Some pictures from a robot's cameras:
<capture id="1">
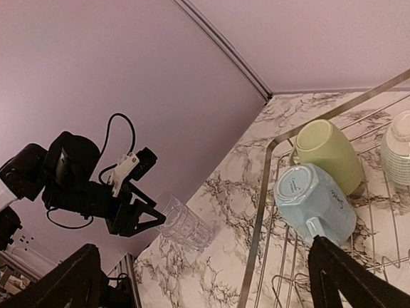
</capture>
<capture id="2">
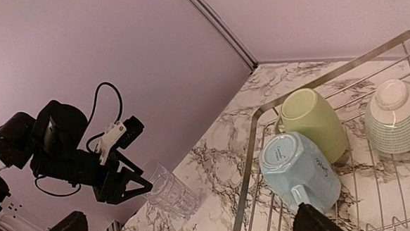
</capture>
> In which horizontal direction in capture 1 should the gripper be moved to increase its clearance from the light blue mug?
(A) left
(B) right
A
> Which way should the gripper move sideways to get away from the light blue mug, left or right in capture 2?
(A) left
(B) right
A
